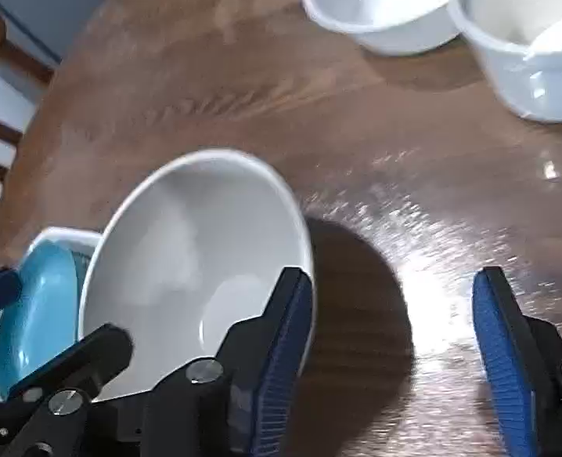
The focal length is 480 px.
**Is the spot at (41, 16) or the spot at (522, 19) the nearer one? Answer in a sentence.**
The spot at (522, 19) sits closer.

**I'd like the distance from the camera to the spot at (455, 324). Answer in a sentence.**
The spot at (455, 324) sits about 8 inches away.

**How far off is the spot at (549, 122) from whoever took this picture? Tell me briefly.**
Depth: 8 inches.

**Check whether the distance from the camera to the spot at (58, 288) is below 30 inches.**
Yes

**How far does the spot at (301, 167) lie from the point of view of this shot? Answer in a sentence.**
It's roughly 11 inches from the lens.

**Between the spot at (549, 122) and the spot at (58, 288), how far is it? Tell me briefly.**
Around 14 inches, point to point.

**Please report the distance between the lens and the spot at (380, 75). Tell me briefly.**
10 inches or so.

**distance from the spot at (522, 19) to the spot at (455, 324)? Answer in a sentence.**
I'd say 6 inches.

